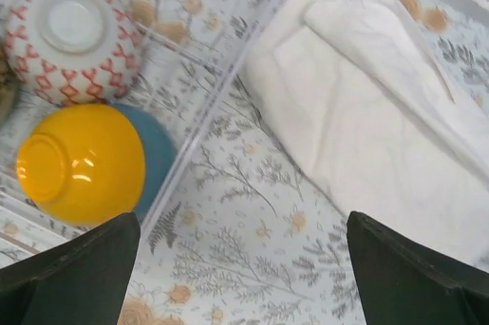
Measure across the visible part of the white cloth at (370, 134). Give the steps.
True span: about 18.5 cm
Edge pixels: (317, 185), (441, 68)
Span in the image = sqrt((441 - 317)^2 + (185 - 68)^2) = 170 px
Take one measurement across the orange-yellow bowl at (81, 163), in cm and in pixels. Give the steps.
True span: about 9.7 cm
Edge pixels: (23, 190), (140, 141)
Span in the image = sqrt((140 - 23)^2 + (190 - 141)^2) = 127 px
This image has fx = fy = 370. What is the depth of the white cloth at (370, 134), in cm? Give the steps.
Distance = focal length * true span / span in the image = 370 * 18.5 / 170 = 40.3 cm
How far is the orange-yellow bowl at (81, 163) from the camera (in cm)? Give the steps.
Distance = focal length * true span / span in the image = 370 * 9.7 / 127 = 28.3 cm
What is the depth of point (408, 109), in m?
0.393
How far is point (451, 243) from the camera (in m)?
0.402
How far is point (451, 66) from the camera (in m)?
0.422
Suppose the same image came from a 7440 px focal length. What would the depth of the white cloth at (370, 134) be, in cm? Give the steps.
Distance = focal length * true span / span in the image = 7440 * 18.5 / 170 = 809.6 cm
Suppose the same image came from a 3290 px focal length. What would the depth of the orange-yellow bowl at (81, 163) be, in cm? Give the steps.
Distance = focal length * true span / span in the image = 3290 * 9.7 / 127 = 251.3 cm
